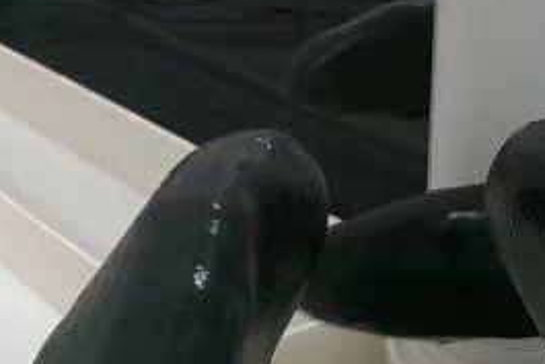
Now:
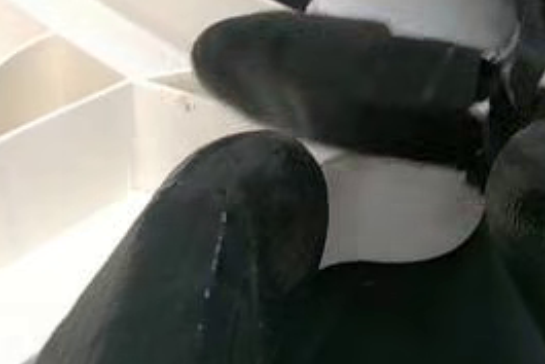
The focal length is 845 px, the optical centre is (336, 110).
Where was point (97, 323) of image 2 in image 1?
on the gripper
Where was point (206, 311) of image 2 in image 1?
on the gripper
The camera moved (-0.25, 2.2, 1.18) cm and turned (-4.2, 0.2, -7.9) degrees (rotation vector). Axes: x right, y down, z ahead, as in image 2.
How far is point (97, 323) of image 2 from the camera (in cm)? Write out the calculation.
Same point in image 1: it moves with the camera, so can't triangulate
Depth by eye ~ 6.2 cm
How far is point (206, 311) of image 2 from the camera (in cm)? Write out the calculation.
Same point in image 1: it moves with the camera, so can't triangulate
Depth by eye ~ 6.3 cm
